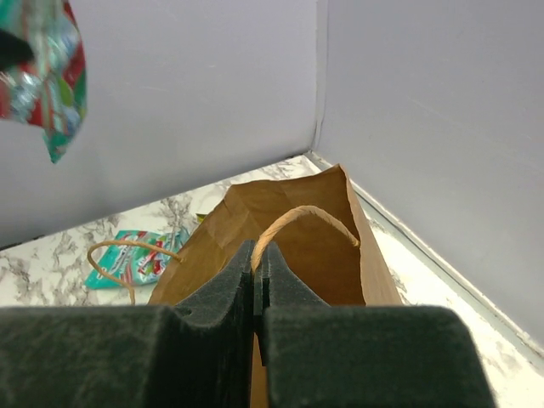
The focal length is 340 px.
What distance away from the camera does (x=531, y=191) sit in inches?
17.39

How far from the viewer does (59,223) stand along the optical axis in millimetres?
686

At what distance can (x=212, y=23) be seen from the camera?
0.598 m

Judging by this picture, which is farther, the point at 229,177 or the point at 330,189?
the point at 229,177

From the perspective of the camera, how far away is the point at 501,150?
460mm

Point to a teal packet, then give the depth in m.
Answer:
(140, 255), 0.570 m

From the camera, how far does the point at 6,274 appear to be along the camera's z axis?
584mm

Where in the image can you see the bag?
(284, 225)

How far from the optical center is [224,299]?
0.269 ft

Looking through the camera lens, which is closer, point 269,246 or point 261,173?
point 269,246

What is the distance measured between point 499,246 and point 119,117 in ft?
2.228

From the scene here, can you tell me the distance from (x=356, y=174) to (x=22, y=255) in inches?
27.48

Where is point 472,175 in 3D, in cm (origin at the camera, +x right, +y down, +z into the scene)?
(30.7, -4.6, 51.3)

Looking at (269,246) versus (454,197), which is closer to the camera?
(269,246)

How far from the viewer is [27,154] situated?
1.906 feet

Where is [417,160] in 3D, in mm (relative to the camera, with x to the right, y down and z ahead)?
(259, -81, 599)

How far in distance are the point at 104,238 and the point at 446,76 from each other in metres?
0.660

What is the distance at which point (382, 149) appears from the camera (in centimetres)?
67.0

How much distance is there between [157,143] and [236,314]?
668 millimetres
